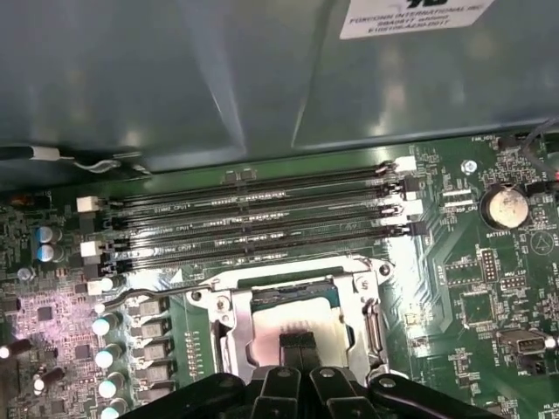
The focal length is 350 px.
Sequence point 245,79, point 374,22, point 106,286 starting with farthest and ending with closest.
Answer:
1. point 106,286
2. point 245,79
3. point 374,22

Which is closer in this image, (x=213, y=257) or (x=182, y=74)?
(x=182, y=74)

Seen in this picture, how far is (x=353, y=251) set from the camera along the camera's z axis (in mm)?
173

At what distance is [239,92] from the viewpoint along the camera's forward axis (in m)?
0.100

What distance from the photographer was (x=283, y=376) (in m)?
0.107

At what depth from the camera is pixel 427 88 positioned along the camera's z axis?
112mm

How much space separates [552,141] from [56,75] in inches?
9.46

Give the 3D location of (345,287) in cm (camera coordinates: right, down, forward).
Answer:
(3.2, 3.6, 16.6)

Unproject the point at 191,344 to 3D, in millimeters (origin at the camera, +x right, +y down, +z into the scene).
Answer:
(-42, 64, 169)

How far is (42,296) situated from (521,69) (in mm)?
219

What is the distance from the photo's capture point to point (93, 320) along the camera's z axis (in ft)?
0.554

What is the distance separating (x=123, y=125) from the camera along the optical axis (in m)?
0.117

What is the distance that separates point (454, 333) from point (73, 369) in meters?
0.189

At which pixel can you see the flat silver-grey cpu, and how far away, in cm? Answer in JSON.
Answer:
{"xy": [266, 321], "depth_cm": 16.4}

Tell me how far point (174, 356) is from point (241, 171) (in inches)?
3.82

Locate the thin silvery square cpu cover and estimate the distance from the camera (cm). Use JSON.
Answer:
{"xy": [229, 307], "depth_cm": 16.6}

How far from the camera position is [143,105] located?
10.3 cm

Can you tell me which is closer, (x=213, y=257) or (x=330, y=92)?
(x=330, y=92)

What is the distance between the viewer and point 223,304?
16.6cm
